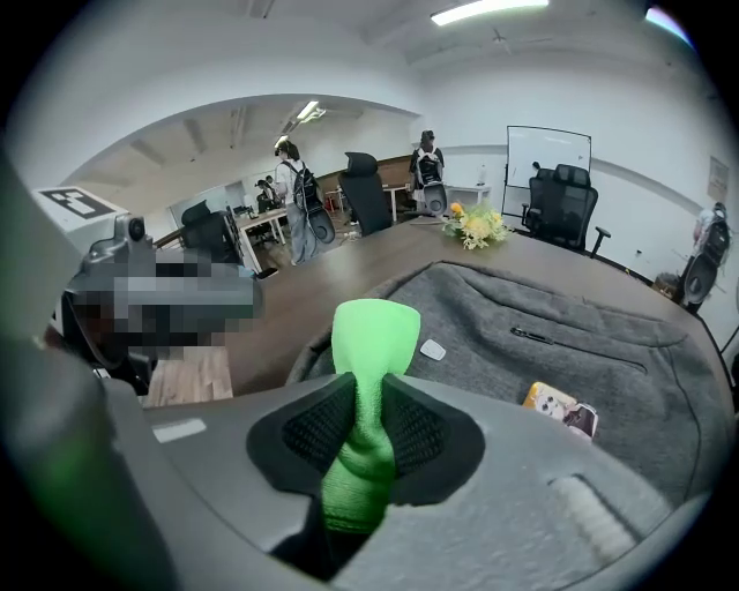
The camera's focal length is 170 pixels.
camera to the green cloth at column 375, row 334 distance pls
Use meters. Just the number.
0.113
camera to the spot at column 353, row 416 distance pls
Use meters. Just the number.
0.094
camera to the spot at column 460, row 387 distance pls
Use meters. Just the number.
0.126
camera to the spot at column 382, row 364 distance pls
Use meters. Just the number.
0.104
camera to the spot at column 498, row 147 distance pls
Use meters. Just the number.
1.937
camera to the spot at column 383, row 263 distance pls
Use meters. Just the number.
0.396
